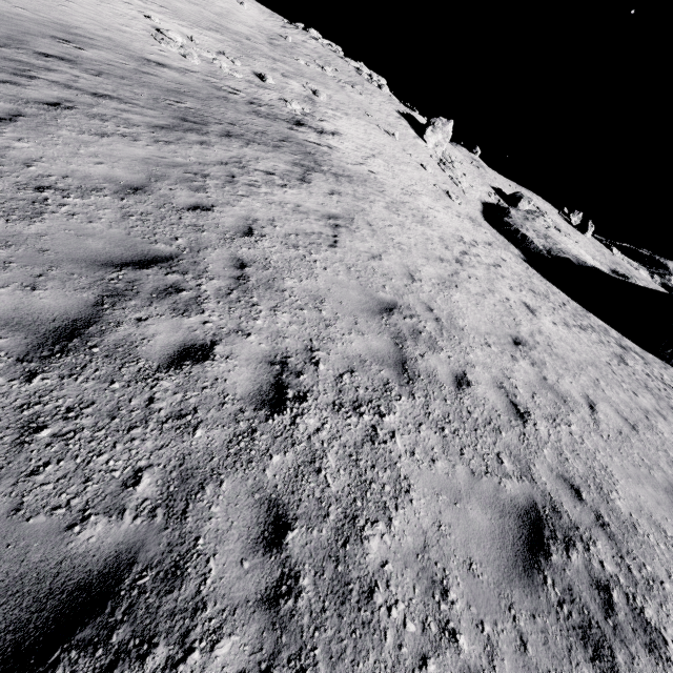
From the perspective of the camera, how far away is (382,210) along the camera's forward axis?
12578mm

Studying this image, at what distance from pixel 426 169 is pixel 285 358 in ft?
102

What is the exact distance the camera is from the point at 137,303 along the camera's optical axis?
4.01 meters

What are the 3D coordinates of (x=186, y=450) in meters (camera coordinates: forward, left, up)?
(2.85, 1.27, -0.97)

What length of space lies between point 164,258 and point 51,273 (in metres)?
1.38

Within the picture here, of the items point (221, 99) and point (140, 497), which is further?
point (221, 99)

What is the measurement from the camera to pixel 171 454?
9.12 ft

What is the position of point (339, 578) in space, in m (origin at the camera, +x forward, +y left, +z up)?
(2.48, -0.02, -1.79)

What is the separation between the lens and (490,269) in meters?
14.7

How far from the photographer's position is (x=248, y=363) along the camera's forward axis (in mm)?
3896

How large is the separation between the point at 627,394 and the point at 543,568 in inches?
342

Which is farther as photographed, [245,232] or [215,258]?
[245,232]

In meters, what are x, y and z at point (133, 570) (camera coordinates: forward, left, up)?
(2.10, 1.27, -1.46)

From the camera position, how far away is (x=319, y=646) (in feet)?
6.95

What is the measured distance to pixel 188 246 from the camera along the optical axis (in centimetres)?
544

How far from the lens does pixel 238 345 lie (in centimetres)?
406

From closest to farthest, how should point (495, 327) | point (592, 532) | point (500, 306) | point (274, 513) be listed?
point (274, 513)
point (592, 532)
point (495, 327)
point (500, 306)

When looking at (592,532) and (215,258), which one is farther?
(215,258)

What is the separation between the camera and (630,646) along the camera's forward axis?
9.71 ft

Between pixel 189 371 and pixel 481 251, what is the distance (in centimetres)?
1749

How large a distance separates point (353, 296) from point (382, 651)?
503 cm

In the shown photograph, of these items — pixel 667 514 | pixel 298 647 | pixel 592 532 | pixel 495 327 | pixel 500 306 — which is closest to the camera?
pixel 298 647

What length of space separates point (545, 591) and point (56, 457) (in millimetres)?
4251
